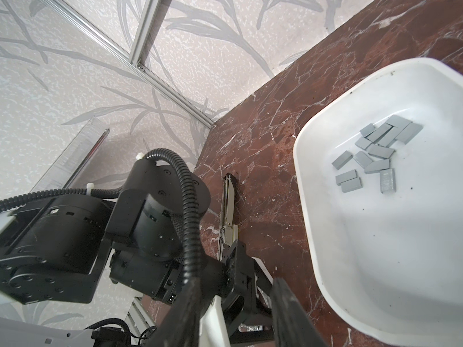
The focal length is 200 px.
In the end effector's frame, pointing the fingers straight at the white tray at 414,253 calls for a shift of 17.3 cm right and 5.7 cm down.
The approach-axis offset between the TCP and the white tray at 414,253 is 7.0 cm.
